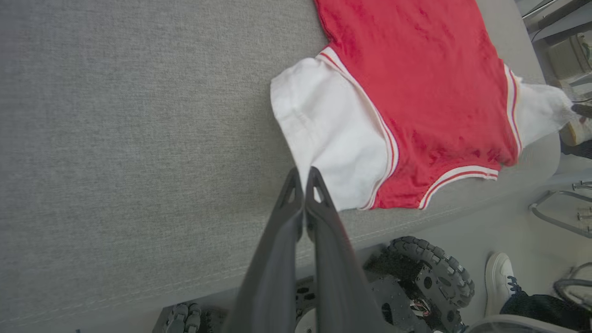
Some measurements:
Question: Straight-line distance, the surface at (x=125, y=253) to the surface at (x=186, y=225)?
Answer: around 4.0 cm

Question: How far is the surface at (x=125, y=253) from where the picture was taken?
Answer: around 14.2 cm

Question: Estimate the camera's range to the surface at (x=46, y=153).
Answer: around 12.6 cm

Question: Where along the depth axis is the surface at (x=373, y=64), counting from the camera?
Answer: around 22.2 cm

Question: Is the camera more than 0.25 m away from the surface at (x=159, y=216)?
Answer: nope

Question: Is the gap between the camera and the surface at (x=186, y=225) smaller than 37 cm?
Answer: yep

